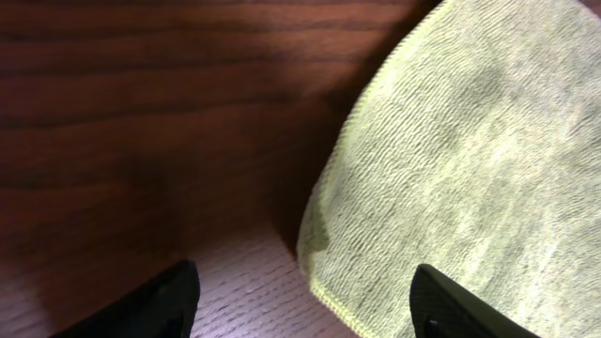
Q1. In the direction the fingers point, how far is the green towel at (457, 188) ahead of the jaws, in cm? Roughly is fine.
A1. 7

Q2. Is the green towel further left than the gripper is?
A2. Nope.

